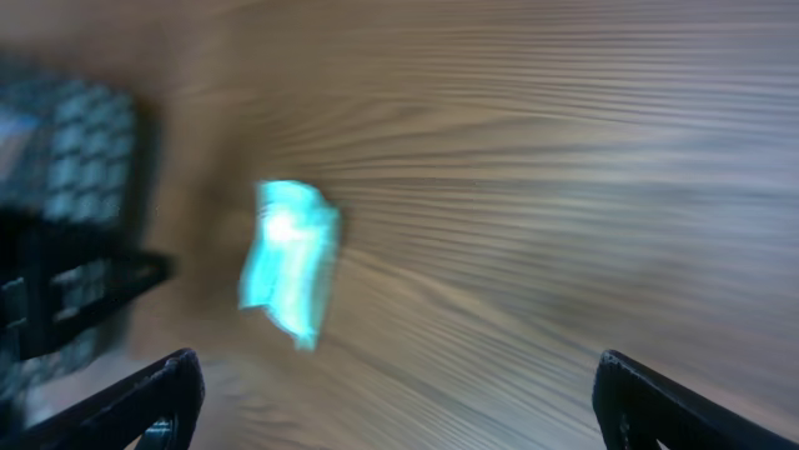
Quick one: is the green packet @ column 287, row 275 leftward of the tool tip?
Yes.
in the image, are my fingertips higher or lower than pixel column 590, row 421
In the image, the fingertips appear higher than pixel column 590, row 421.
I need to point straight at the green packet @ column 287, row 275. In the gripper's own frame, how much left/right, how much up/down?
Move 3.4 in to the left and 3.9 in down.
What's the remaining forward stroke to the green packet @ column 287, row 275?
Close to 8.0 in.
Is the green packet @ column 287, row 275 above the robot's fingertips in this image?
Yes.
